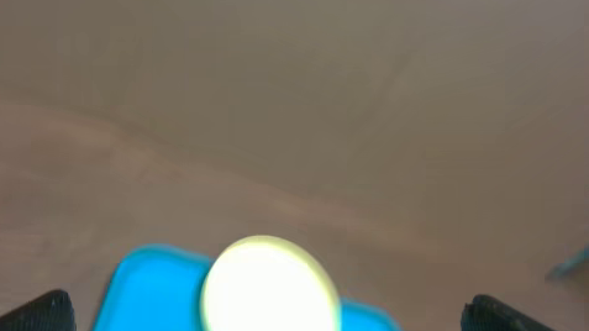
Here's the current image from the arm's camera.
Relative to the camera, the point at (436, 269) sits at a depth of 803 millimetres.
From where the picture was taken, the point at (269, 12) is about 566 millimetres away.
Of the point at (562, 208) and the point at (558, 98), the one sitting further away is the point at (562, 208).
